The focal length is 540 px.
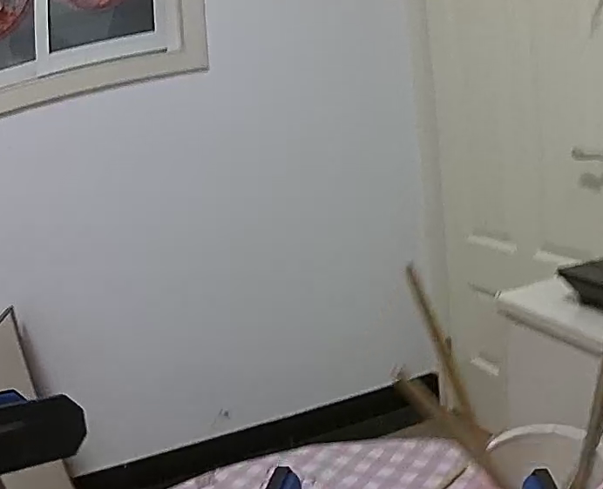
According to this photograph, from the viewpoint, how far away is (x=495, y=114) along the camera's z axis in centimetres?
137.6

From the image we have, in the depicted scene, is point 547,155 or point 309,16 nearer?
point 547,155

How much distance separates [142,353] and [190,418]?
27.4 cm

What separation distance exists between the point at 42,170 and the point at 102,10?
1.753ft

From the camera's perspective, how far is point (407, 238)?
1809mm

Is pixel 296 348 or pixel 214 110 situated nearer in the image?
pixel 214 110

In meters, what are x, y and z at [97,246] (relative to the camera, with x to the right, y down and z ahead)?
(-0.615, -0.014, 1.546)

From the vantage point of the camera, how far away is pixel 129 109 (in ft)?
5.00

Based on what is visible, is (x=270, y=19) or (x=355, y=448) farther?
(x=270, y=19)

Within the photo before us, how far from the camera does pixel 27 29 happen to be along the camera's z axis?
4.889 feet

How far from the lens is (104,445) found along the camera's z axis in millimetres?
1619

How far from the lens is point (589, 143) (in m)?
1.06

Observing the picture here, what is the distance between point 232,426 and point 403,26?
1.46 m

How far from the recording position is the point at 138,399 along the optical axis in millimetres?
1635

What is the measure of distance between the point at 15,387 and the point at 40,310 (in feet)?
1.01

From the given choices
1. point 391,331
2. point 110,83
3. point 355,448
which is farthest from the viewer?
point 391,331

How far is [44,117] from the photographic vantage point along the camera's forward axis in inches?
57.43

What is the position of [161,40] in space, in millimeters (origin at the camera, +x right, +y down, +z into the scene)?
(-463, -659, 1606)

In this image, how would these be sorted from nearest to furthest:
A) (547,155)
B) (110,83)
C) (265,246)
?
1. (547,155)
2. (110,83)
3. (265,246)

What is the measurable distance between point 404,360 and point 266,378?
0.51m

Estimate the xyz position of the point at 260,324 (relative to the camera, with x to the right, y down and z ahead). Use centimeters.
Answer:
(-13.1, 25.1, 171.9)

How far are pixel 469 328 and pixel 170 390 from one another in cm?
99.3

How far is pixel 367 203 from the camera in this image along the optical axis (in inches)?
69.07
